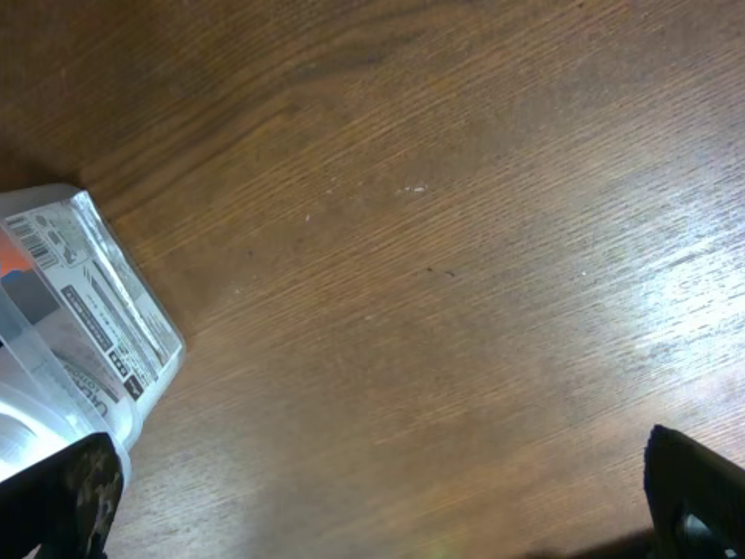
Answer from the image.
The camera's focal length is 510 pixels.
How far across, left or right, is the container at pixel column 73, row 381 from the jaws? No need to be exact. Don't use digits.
Left: one hundred eight millimetres

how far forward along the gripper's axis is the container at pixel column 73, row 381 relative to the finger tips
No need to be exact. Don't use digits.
Eighty-one millimetres

